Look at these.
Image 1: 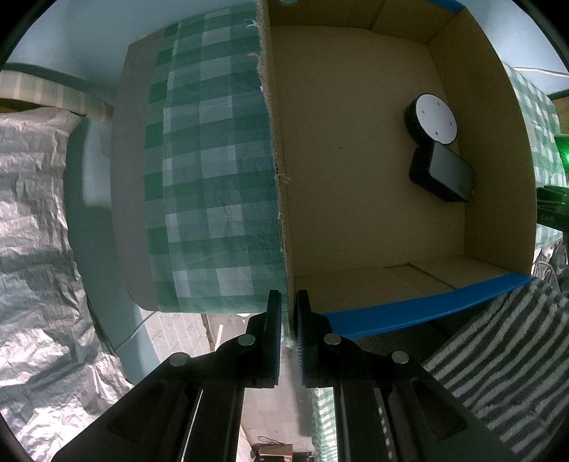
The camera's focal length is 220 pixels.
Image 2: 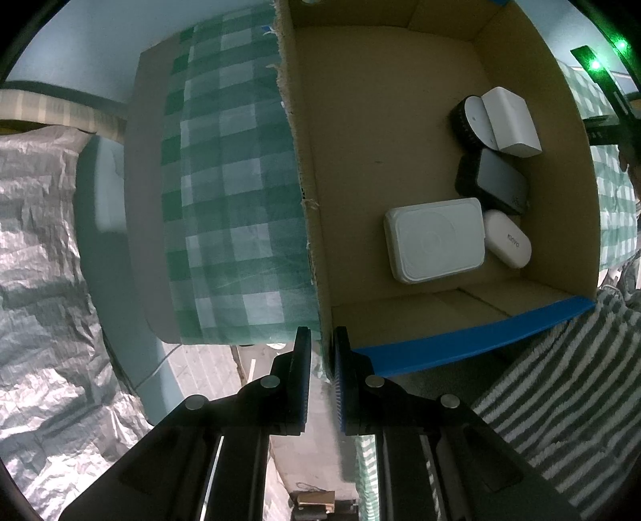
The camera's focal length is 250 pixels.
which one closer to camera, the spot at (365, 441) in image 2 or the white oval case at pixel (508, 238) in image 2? white oval case at pixel (508, 238) in image 2
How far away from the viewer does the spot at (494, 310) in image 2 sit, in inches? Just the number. 5.9
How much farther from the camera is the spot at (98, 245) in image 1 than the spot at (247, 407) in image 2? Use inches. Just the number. 11.4
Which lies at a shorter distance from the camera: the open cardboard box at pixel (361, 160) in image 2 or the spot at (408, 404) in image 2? spot at (408, 404) in image 2
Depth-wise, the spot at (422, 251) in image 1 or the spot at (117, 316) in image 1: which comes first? spot at (422, 251) in image 1
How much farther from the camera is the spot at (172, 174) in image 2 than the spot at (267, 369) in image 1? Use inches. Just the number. 5.2
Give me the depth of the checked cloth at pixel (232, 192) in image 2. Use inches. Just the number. 8.1
